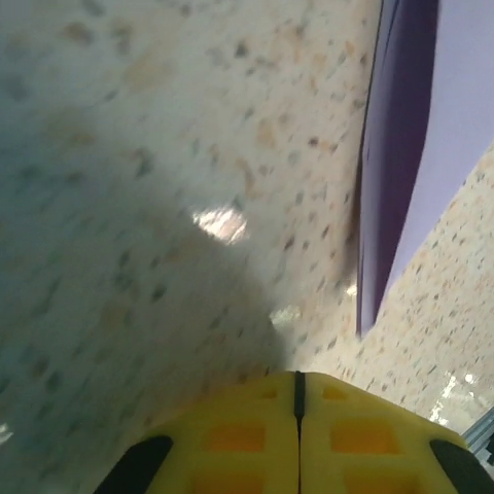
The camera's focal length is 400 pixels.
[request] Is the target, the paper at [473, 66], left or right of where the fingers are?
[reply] Right
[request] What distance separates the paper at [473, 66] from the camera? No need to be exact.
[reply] About 3 in
